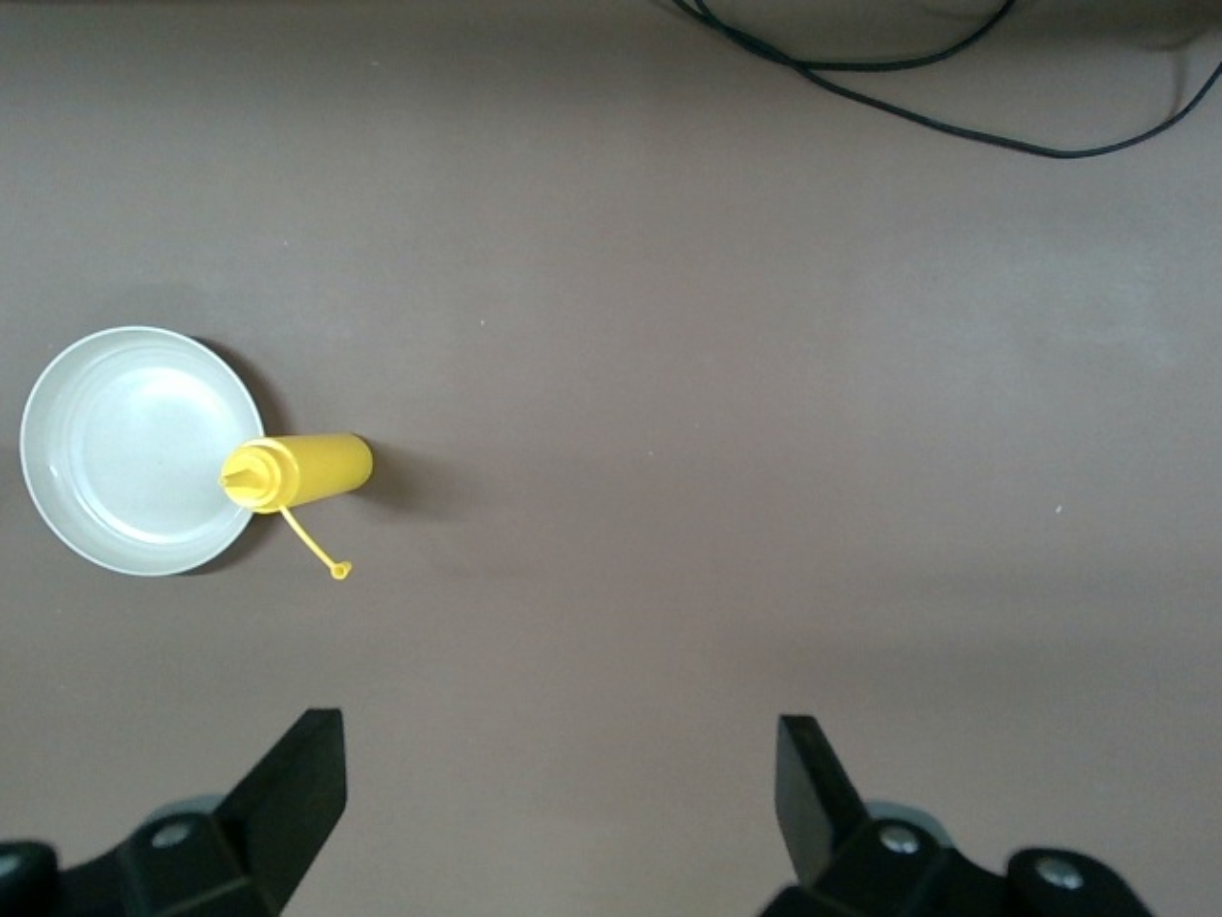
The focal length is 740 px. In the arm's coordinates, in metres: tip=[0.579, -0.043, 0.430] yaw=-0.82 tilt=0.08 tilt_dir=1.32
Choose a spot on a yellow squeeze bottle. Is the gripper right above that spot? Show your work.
Yellow squeeze bottle: at (273, 472)
Spot straight below the gripper: (621, 510)
Error right in the picture ~ -0.207 m
Error up in the picture ~ 0.043 m
Picture right, in the arm's axes = (cos(yaw), sin(yaw)) = (cos(-0.82), sin(-0.82)) = (0.682, -0.731)
Picture up, in the arm's axes = (-sin(yaw), cos(yaw)) = (0.731, 0.682)
Move = error right * picture right + error up * picture up = -0.207 * (0.682, -0.731) + 0.043 * (0.731, 0.682) = (-0.110, 0.181) m
Target = tip + move = (0.579, -0.043) + (-0.110, 0.181) = (0.469, 0.138) m
Length of the move = sqrt((-0.110)**2 + 0.181**2) = 0.212 m
Lined up (within 0.02 m)? 0.212 >= 0.02, so no
